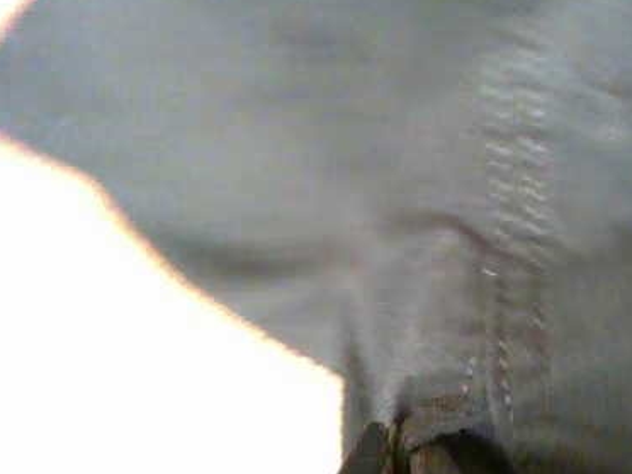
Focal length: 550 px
Along the camera's viewing axis, pixel 279,279 is 26.4 cm out.
Relative to the camera, pixel 124,196 sits at a depth of 30.1 cm.
The depth of pixel 175,138 is 28.7 cm.
Of pixel 231,242 and pixel 102,313, the one farther from the camera is pixel 102,313.
